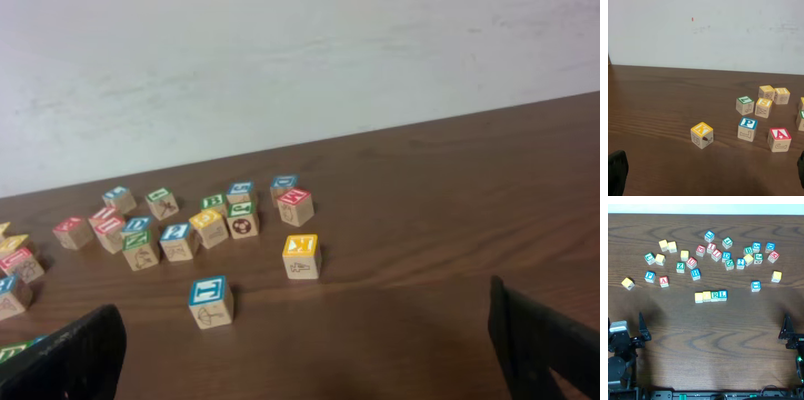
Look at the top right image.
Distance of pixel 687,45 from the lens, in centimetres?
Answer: 61.0 centimetres
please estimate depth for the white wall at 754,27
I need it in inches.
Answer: 21.0 inches
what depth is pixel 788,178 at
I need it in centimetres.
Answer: 26.1 centimetres
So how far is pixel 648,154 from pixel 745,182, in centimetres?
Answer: 17.0 centimetres
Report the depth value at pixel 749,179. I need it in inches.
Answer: 10.3 inches
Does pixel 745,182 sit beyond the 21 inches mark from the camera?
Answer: No
